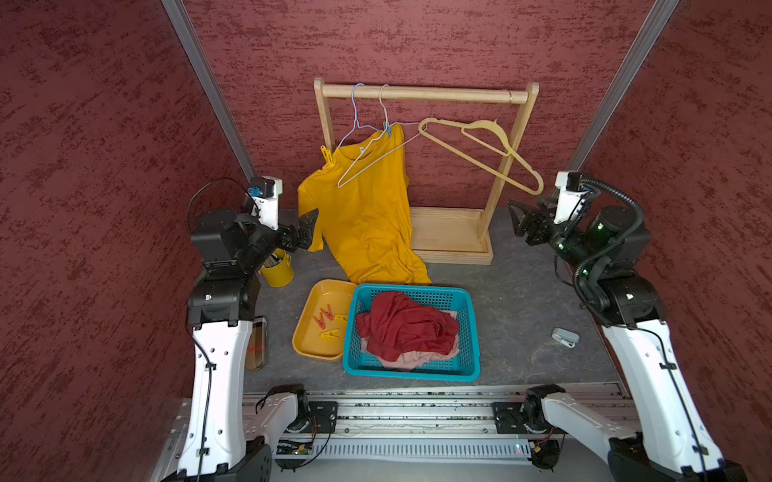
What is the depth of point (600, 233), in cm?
43.1
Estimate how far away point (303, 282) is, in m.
1.01
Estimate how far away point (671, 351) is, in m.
0.40
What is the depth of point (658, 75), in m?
0.75
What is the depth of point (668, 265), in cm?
72.0
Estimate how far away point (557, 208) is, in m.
0.51
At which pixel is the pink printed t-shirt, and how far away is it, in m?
(412, 360), 0.803 m
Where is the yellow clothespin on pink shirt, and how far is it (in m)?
(329, 333), 0.885 m
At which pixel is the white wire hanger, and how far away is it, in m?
(339, 185), 0.781 m
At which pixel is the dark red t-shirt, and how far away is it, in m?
(395, 327), 0.765 m
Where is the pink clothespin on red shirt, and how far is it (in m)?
(329, 314), 0.924 m
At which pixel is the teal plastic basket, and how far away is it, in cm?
(460, 366), 82.7 cm
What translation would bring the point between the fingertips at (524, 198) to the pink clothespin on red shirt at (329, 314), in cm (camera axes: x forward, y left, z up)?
31.4, 47.9, -32.4
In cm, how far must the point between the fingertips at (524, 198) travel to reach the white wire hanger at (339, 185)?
45.7
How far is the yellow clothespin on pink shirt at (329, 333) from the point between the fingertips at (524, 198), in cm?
66.1
